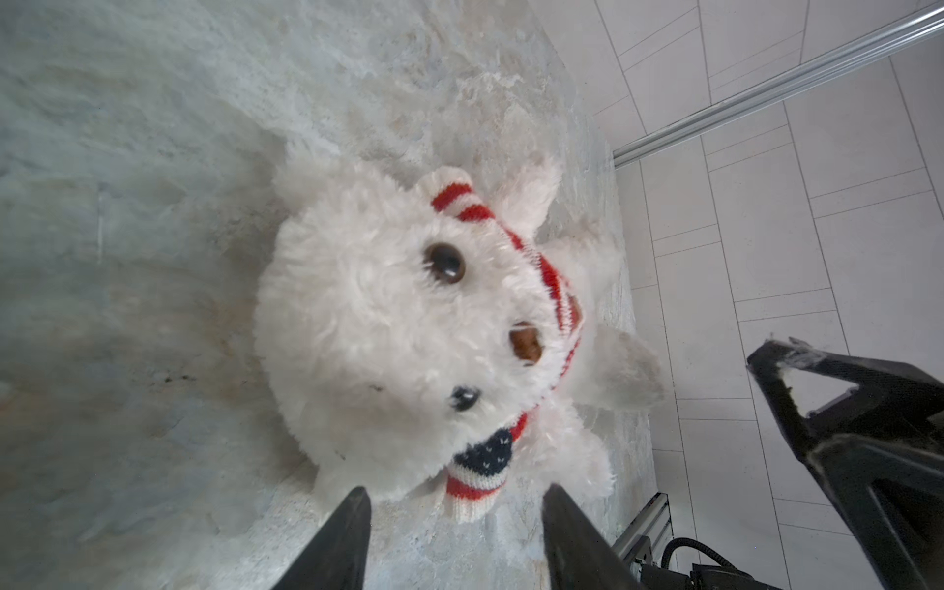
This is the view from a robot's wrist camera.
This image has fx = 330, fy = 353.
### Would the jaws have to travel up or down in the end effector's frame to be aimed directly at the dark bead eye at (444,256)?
up

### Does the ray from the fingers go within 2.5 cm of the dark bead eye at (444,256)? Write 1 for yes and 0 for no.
0

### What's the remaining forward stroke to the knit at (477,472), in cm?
6 cm

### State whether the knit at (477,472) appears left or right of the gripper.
right

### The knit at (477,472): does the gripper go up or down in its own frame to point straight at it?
down

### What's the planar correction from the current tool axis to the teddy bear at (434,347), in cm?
left: 1 cm / up: 3 cm

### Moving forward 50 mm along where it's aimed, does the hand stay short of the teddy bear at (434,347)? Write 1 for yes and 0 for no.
0

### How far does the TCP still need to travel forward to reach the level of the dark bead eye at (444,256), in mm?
47 mm

